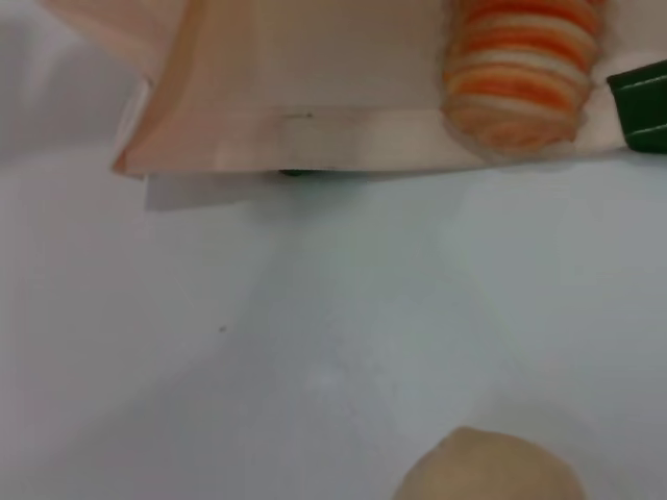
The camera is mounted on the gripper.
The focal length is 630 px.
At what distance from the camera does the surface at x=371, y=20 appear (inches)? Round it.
11in
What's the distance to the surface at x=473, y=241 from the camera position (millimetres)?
263mm
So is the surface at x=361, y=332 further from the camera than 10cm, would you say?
yes
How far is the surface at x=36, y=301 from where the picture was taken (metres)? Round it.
0.28m
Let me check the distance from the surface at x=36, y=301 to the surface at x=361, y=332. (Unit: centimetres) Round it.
15cm
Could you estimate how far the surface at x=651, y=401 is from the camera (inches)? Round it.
9in
